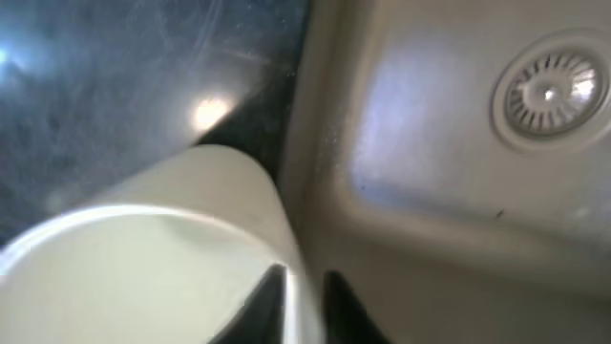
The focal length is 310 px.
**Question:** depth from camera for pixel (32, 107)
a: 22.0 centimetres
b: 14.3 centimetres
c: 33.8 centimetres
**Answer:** b

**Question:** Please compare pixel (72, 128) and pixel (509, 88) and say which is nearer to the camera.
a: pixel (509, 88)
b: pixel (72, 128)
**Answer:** a

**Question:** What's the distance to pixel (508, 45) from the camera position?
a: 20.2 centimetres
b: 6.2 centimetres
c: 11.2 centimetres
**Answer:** c

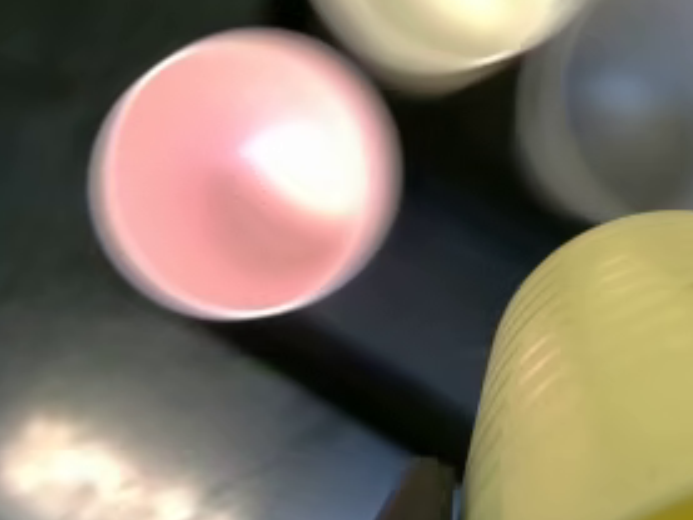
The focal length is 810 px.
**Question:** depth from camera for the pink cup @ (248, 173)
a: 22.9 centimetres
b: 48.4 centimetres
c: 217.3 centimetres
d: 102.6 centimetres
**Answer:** a

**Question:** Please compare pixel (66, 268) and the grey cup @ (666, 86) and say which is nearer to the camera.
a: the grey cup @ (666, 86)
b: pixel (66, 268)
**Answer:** a

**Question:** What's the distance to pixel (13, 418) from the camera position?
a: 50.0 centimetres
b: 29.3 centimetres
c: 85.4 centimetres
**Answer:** b

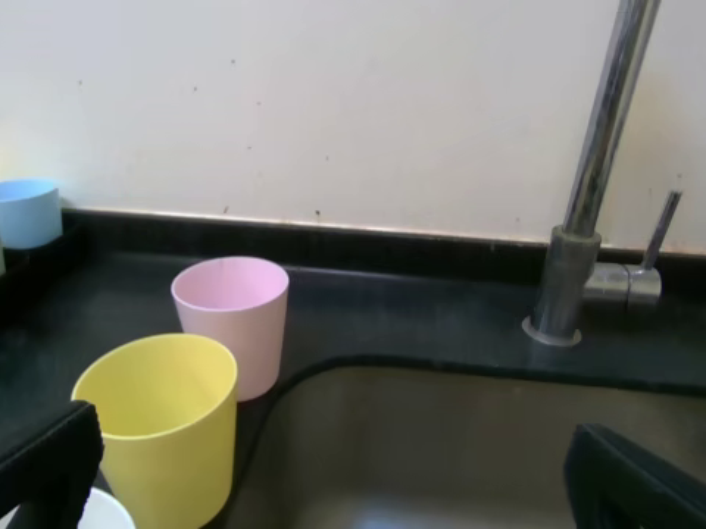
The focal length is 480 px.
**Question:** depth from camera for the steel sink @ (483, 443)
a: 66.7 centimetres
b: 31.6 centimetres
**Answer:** b

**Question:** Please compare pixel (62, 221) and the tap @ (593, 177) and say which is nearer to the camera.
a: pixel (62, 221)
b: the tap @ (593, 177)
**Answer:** b

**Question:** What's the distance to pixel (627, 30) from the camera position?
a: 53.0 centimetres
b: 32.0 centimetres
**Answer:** b

